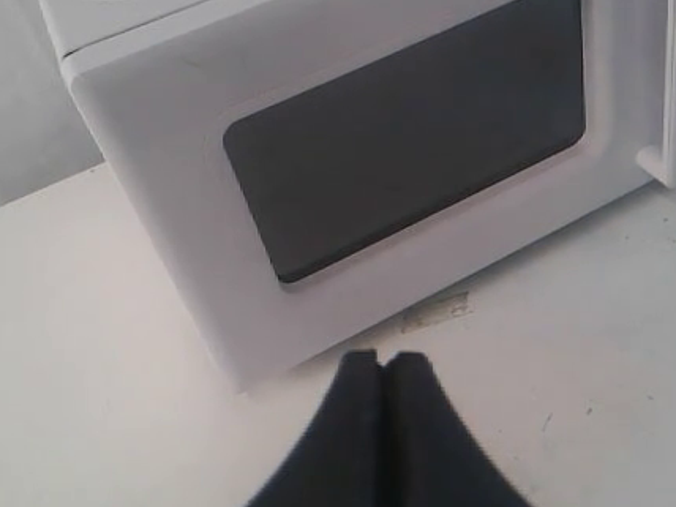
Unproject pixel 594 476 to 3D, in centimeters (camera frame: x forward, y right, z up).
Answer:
(43.1, 14.1, -12.1)

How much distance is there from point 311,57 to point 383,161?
0.284 ft

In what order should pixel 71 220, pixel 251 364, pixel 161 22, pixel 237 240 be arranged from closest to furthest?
pixel 161 22 < pixel 237 240 < pixel 251 364 < pixel 71 220

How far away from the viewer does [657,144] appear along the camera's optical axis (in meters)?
0.510

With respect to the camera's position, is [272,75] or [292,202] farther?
[292,202]

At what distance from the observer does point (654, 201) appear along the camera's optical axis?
1.915 ft

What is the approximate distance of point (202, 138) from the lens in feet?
1.304

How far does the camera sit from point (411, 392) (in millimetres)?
101

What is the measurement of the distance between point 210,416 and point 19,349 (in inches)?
7.59

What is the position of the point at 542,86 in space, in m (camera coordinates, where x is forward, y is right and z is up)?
(0.458, 0.123, 0.101)

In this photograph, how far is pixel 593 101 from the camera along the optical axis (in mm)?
474

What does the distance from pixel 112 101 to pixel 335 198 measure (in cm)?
14.4

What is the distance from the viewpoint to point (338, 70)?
403mm

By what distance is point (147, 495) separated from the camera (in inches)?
19.69

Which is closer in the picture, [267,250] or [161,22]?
[161,22]

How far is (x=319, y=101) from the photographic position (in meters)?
0.411

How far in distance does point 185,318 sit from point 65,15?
10.59 inches

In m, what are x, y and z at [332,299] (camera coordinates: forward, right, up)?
(0.500, -0.003, -0.029)

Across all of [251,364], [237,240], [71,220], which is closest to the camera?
[237,240]

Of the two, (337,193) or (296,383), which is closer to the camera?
(337,193)

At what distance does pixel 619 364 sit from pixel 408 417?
1.391 ft

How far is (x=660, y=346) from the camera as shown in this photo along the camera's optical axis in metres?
0.483

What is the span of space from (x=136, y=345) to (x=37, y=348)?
0.281ft
